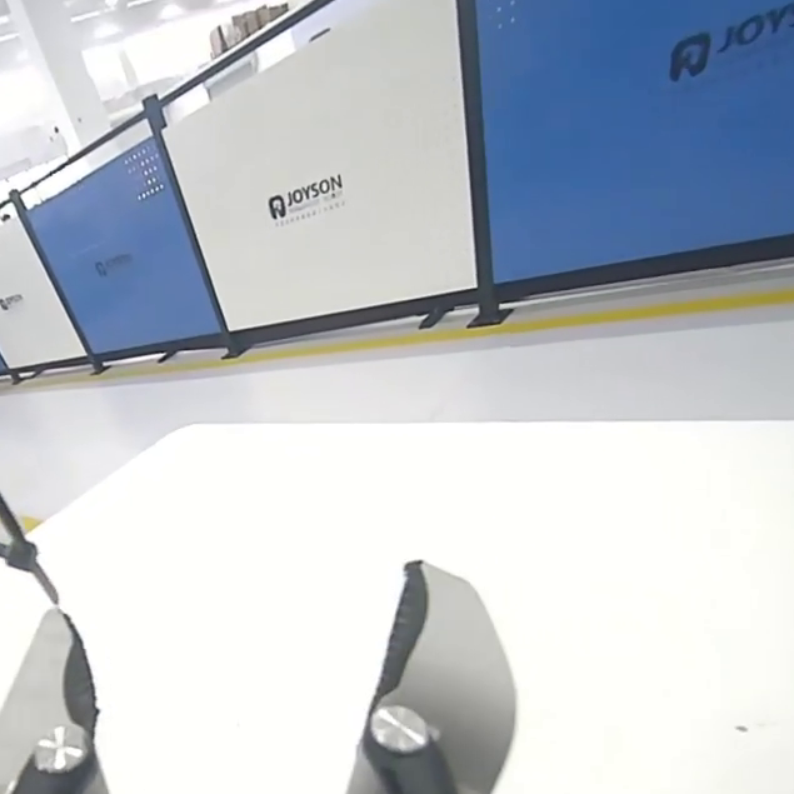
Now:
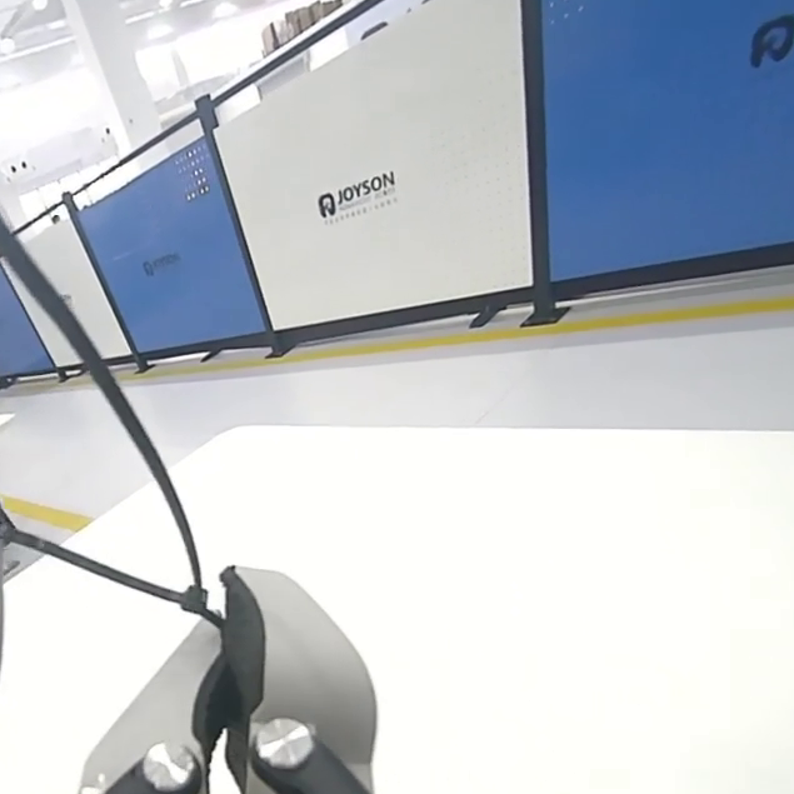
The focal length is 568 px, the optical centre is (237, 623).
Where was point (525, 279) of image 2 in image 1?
[470, 281]
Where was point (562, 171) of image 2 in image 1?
[501, 177]
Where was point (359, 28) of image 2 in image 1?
[305, 31]
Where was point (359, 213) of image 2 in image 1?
[309, 215]
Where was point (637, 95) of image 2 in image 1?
[569, 104]
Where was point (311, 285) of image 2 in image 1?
[265, 287]
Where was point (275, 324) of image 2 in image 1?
[230, 325]
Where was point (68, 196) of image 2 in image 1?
[15, 195]
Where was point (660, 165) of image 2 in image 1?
[592, 172]
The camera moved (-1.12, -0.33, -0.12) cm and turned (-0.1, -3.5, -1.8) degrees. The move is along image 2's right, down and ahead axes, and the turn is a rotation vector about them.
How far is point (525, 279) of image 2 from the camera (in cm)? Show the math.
In image 1: (470, 281)
Lens distortion: small
With the camera's turn undone = (470, 281) rotated by (0.1, 3.5, 1.8) degrees = (523, 278)
Shift in x = 523 - 525 = -2 px, too small to triangulate
Estimated depth ~ 203.2 cm
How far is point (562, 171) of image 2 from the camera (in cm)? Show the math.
In image 1: (501, 177)
Lens distortion: small
With the camera's turn undone = (501, 177) rotated by (0.1, 3.5, 1.8) degrees = (559, 170)
Shift in x = 559 - 562 = -3 px, too small to triangulate
Estimated depth ~ 178.0 cm
